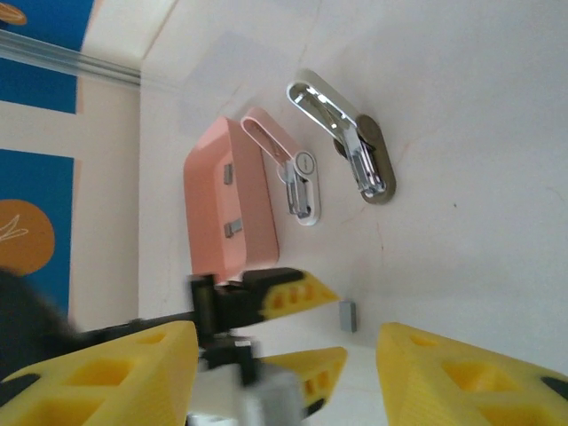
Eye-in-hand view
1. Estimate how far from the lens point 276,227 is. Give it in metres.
0.366 metres
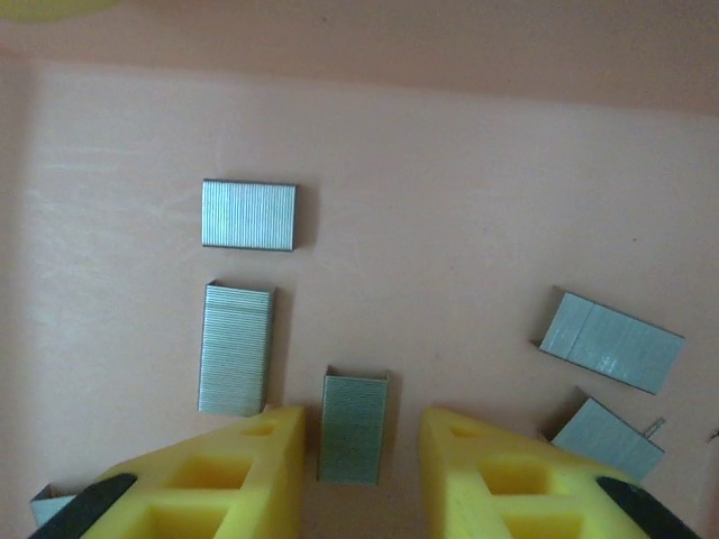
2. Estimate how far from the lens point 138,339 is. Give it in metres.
0.091 metres
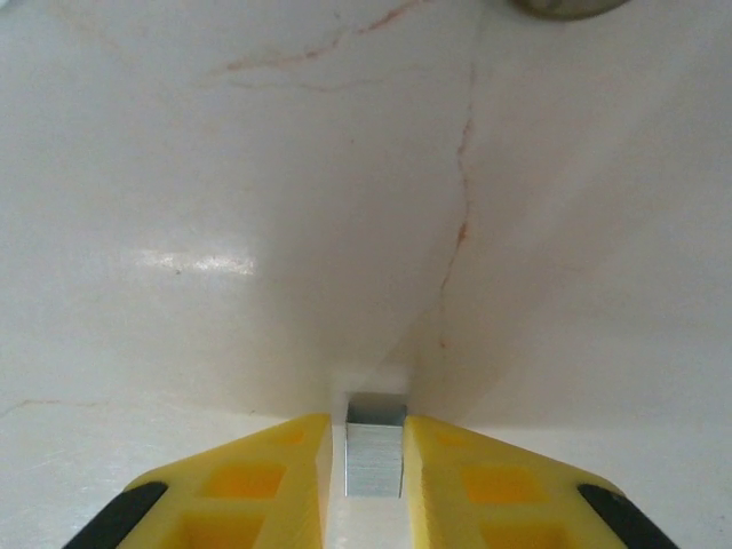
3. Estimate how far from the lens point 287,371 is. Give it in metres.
0.091 metres
